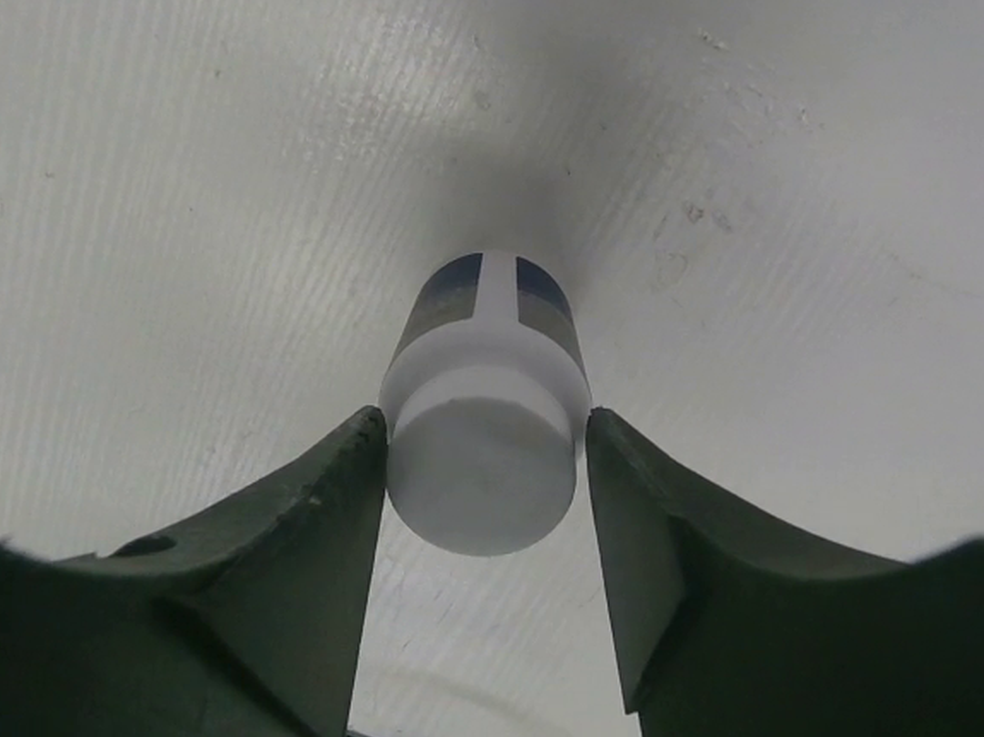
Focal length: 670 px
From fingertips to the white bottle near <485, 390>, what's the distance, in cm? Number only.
2.0
